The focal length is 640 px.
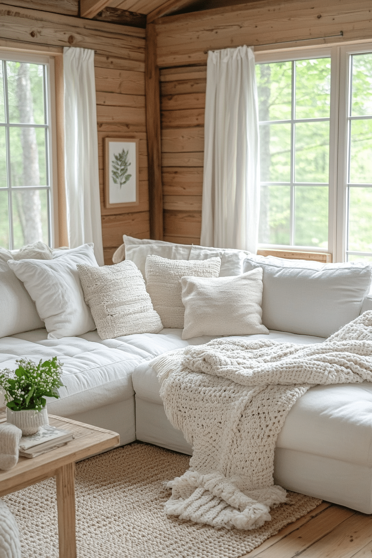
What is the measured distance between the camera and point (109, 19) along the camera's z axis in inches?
180

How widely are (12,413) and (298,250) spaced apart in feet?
9.17

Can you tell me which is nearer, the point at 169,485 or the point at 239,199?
the point at 169,485

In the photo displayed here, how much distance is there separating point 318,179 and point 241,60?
980mm

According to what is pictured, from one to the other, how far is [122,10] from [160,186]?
132 cm

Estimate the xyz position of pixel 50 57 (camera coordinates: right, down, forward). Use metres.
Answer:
(-0.91, -1.49, 4.27)

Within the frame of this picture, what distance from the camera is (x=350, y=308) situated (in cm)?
330

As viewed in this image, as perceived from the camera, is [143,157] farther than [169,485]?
Yes

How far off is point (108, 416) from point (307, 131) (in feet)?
7.89

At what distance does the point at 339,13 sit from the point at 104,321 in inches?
94.5

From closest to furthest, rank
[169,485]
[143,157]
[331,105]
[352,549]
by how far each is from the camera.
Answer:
[352,549] → [169,485] → [331,105] → [143,157]

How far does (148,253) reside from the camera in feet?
13.0

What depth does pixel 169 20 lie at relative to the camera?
15.6 feet

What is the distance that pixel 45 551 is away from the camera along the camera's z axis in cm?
222

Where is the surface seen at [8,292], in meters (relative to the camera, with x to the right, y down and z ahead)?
(-0.93, 0.07, 3.33)

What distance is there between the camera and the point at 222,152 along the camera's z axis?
4562 millimetres

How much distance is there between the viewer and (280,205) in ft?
14.8

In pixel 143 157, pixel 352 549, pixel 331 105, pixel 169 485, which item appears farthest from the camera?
pixel 143 157

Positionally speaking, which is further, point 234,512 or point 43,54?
point 43,54

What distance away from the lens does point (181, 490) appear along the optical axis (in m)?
2.56

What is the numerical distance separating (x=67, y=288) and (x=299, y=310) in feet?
4.14

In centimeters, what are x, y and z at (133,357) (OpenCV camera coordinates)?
(-26, 39, 315)

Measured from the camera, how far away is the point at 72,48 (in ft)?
14.0
